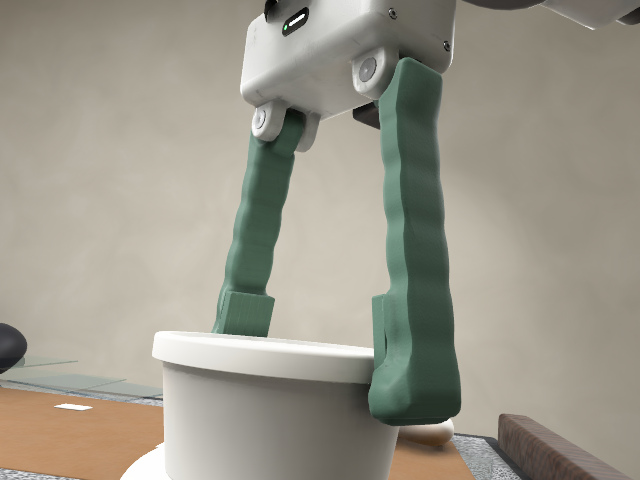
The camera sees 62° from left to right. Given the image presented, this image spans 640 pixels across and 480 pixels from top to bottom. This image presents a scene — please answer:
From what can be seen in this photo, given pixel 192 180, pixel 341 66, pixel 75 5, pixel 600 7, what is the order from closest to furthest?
pixel 341 66, pixel 600 7, pixel 192 180, pixel 75 5

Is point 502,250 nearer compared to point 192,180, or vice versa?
point 502,250

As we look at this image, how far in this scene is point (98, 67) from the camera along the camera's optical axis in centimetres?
301.7

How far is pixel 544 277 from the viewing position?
8.379 ft

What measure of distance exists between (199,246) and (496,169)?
61.22 inches

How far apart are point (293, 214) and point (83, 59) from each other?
1.53 m

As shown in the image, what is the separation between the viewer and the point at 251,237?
263 millimetres

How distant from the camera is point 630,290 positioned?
8.203 ft

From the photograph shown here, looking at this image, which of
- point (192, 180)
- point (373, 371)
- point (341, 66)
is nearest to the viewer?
point (373, 371)

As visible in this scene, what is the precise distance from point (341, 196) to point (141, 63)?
53.87 inches

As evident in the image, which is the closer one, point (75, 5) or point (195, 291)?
point (195, 291)

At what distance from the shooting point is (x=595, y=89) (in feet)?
8.78

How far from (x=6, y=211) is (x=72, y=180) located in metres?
0.41

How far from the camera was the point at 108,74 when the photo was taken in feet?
9.85

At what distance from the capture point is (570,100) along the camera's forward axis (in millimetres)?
2680

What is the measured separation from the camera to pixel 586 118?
8.715ft

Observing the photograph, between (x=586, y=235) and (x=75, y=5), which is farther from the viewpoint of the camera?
(x=75, y=5)

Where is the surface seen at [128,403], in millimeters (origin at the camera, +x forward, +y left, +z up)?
(1074, 384, -328)

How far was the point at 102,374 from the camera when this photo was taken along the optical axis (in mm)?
2722

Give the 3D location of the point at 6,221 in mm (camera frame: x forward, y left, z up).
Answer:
(2924, 1711, 101)

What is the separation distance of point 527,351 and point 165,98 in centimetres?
227.5

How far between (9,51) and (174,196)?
1.37 metres

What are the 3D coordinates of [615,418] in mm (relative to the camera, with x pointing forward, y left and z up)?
(2418, -1334, -806)
